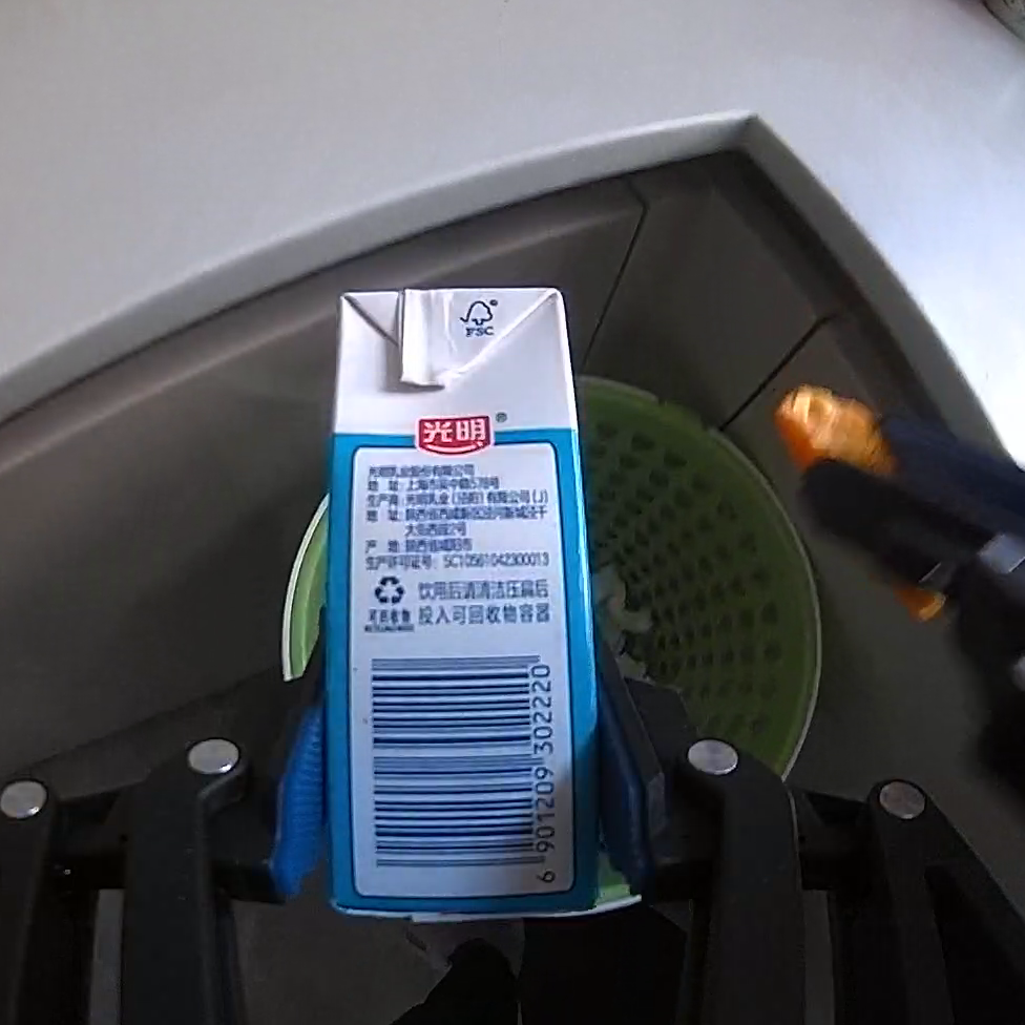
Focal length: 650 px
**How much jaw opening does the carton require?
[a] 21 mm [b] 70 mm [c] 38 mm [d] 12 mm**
[c] 38 mm

